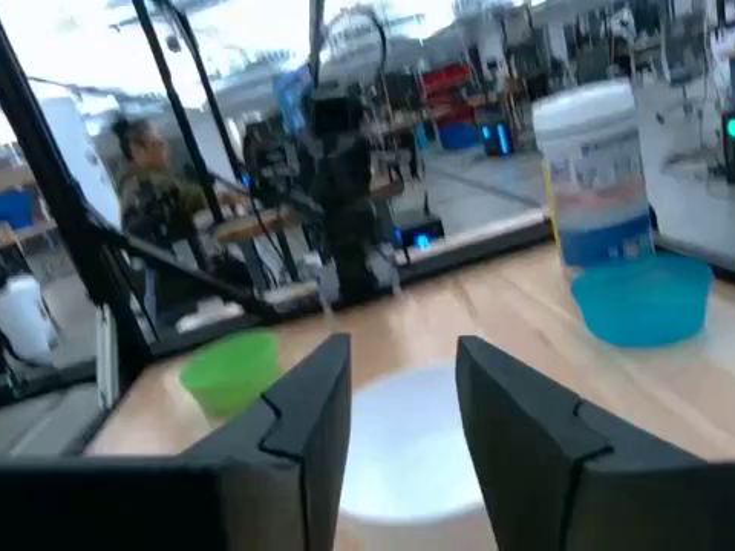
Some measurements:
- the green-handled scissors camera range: not in this picture
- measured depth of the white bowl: 0.39 meters
